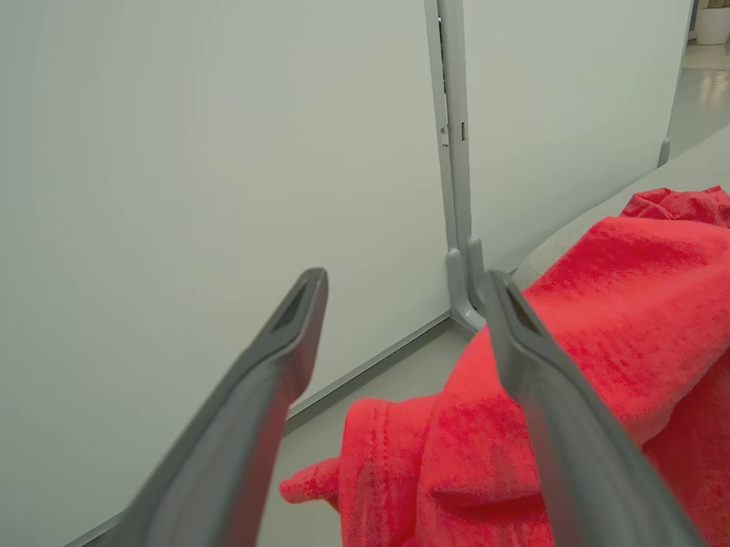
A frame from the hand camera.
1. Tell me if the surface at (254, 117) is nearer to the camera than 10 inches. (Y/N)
N
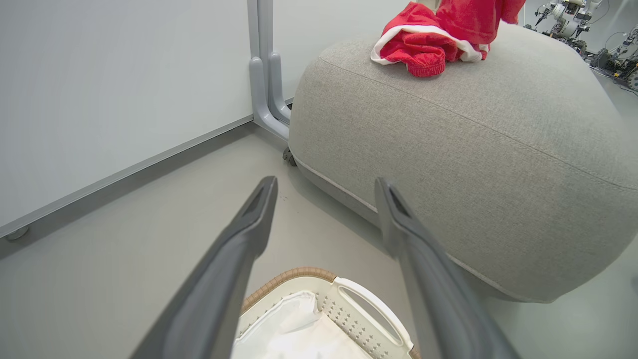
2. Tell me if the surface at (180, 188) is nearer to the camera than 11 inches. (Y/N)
N
